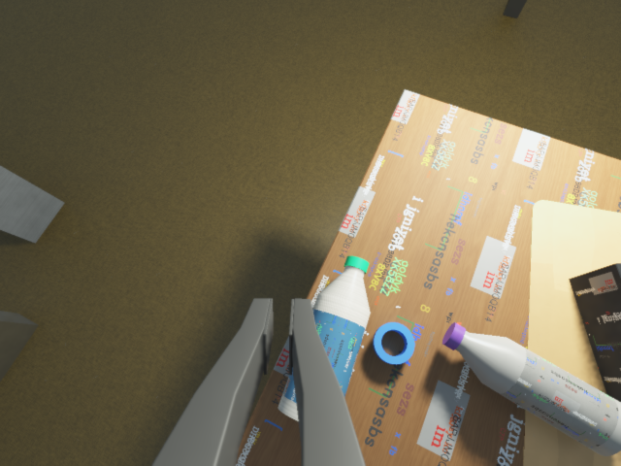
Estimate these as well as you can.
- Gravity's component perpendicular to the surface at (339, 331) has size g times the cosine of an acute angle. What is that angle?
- 9 degrees.
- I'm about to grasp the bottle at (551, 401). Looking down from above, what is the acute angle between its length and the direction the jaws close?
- 32 degrees.
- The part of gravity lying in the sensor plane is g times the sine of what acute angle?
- 19 degrees.
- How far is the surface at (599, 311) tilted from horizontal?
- 90 degrees.
